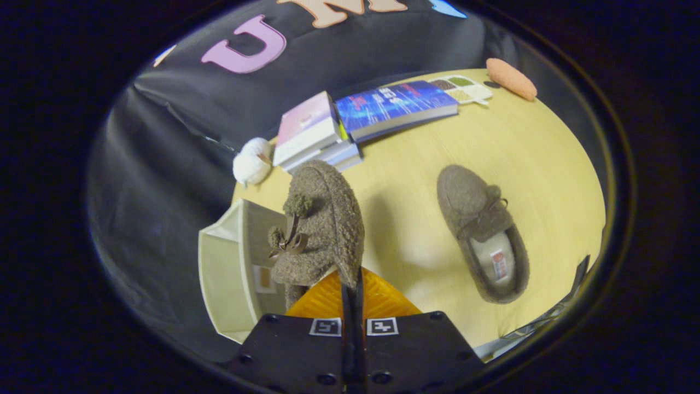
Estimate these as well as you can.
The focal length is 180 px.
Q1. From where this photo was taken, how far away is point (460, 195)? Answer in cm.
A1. 19.8

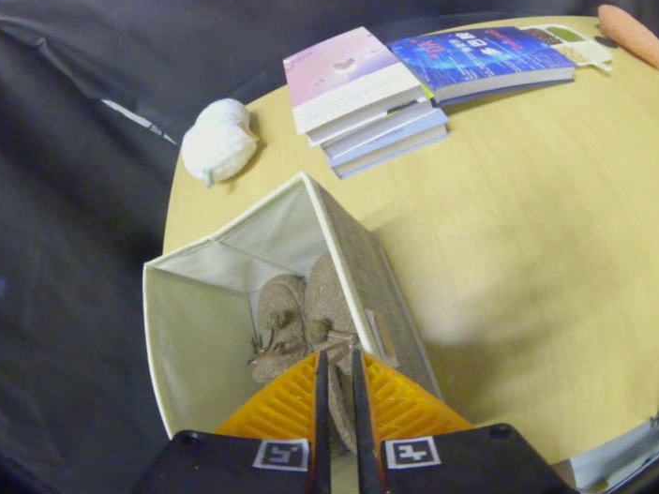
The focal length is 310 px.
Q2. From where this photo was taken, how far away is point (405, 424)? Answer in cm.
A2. 8.6

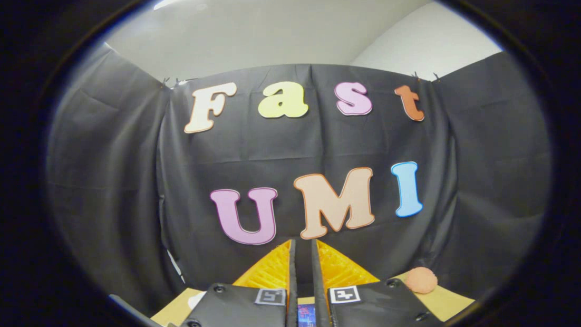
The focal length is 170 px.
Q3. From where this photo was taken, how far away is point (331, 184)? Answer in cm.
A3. 73.8

